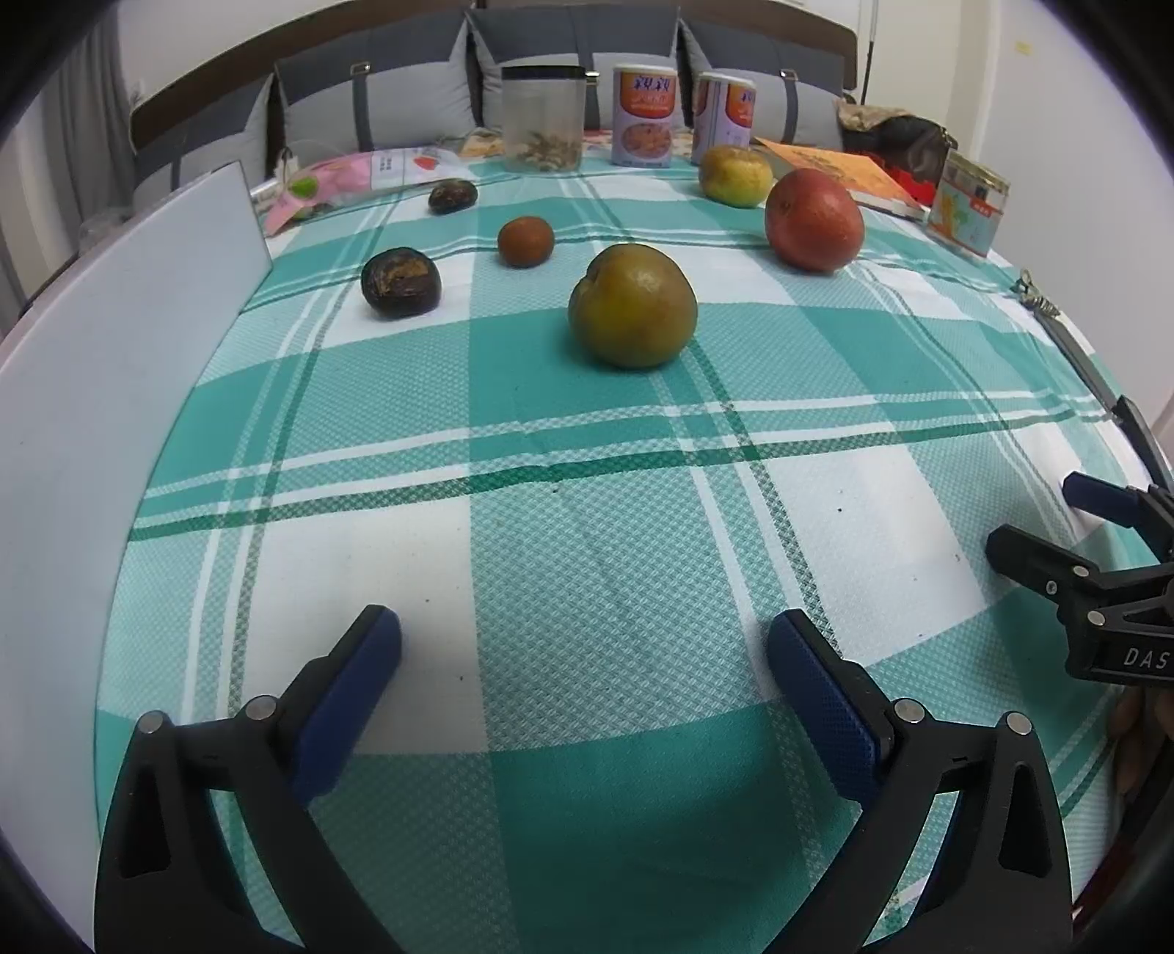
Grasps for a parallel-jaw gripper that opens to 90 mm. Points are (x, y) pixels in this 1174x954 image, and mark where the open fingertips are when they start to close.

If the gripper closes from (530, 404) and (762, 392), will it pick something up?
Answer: No

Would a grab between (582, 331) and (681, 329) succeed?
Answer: No

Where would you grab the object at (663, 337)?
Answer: [[535, 299], [737, 367]]

